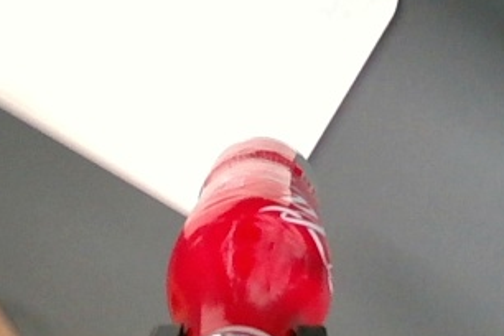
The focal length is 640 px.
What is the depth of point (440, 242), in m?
0.562
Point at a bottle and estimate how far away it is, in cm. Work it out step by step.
Position in the image: (251, 254)
Opposite edges: (173, 319), (323, 321)
Span in the image = √((323 − 173)² + (321 − 319)²) = 150 px
Physical span ≈ 3.9 cm
Distance from the camera = focal length × physical span / span in the image = 640 × 3.9 / 150 = 16.6 cm
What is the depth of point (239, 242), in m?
0.168
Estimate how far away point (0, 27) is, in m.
0.548
